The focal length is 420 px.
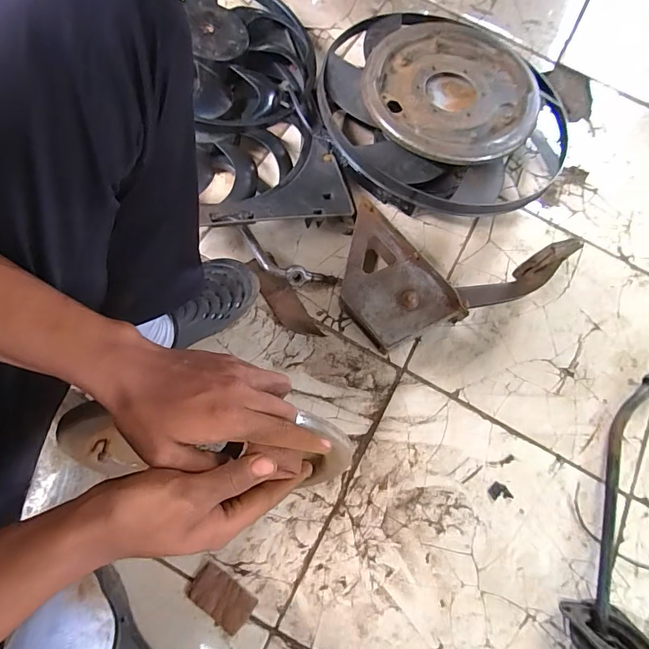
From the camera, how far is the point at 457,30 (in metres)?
0.712

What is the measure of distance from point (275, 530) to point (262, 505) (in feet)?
0.990

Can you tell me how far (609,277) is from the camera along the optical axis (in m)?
0.726

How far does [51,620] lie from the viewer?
42.9 centimetres

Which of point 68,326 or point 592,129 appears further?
point 592,129

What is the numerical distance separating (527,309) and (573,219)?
0.676 ft

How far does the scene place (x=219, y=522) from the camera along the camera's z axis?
0.291 meters

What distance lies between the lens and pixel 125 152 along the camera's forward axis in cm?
31.7

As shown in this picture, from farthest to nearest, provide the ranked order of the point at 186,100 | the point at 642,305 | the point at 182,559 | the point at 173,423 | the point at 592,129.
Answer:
1. the point at 592,129
2. the point at 642,305
3. the point at 182,559
4. the point at 186,100
5. the point at 173,423

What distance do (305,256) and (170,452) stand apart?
483 mm

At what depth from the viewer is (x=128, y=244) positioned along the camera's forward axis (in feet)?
1.326

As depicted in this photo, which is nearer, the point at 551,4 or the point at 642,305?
the point at 642,305

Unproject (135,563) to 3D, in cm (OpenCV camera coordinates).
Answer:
(-24.9, 31.4, 54.6)

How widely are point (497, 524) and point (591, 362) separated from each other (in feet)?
0.999

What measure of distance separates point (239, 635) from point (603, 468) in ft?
1.880

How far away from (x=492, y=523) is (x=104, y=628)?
0.511 m

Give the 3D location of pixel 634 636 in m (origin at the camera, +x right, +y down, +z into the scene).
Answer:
(0.396, 0.399, 0.531)

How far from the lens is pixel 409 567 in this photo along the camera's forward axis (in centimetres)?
58.0

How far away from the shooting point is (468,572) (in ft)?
1.913

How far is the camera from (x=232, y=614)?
21.50 inches

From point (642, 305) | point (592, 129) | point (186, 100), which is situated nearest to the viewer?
point (186, 100)

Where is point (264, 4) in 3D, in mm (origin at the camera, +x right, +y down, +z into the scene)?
(-113, -596, 776)

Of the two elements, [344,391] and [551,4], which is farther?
[551,4]
